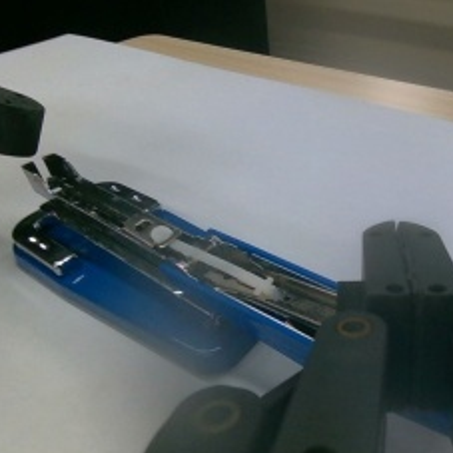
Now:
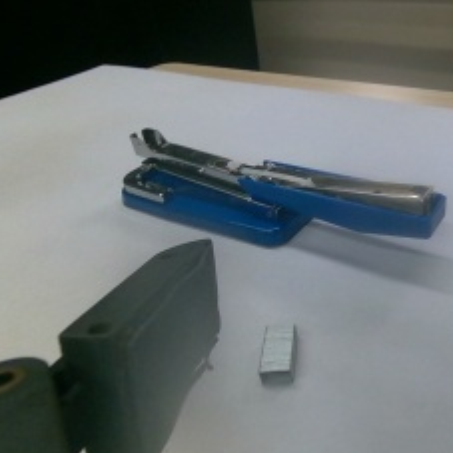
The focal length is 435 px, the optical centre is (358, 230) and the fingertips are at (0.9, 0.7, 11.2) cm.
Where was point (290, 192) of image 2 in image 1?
[235, 303]
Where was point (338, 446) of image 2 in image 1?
out of view
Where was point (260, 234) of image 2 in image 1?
[191, 355]
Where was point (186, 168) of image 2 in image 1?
[96, 227]
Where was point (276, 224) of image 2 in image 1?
[215, 340]
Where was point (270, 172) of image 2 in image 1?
[212, 256]
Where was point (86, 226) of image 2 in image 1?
out of view
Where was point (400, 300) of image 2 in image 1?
out of view
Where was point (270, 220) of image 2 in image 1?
[208, 331]
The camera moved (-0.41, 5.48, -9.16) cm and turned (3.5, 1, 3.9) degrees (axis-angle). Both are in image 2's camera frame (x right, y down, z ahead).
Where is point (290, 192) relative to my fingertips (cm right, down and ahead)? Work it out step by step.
Match in image 1: (235, 303)
Lens distortion: small
Without the rotation = (235, 303) rotated by (-3.5, -1, -3.9) degrees = (231, 340)
Disparity in y = 340 - 192 = 148 px
Pixels from centre = 340 - 230 = 110 px
Depth = (focal length * move down - pixels from centre * move ahead) / disparity = (435 * 5.48 - 110 * (-9.16)) / 148 = (2383.8 - (-1007.6)) / 148 = 3391.4 / 148 = 22.9 cm
Right of the camera = (x - centre x) * depth / focal length = (290 - 358) * 22.9 / 435 = -3.6 cm
Down from the camera = (y - centre y) * depth / focal length = (192 - 230) * 22.9 / 435 = -2.0 cm
From the fingertips = (right, down, depth) - fingertips = (-3.6, -2.0, 22.9) - (0.9, 0.7, 11.2) = (-4.5, -2.7, 11.7) cm
Between the fingers? no
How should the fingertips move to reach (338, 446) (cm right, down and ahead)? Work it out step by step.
Match in image 1: out of view, so can't triangulate
Estimated depth ~ 15.0 cm
Right of the camera = (x - centre x) * depth / focal length = (338 - 358) * 15.0 / 435 = -0.7 cm
Down from the camera = (y - centre y) * depth / focal length = (446 - 230) * 15.0 / 435 = 7.4 cm
From the fingertips = (right, down, depth) - fingertips = (-0.7, 7.4, 15.0) - (0.9, 0.7, 11.2) = (-1.6, 6.7, 3.8) cm
Between the fingers? no
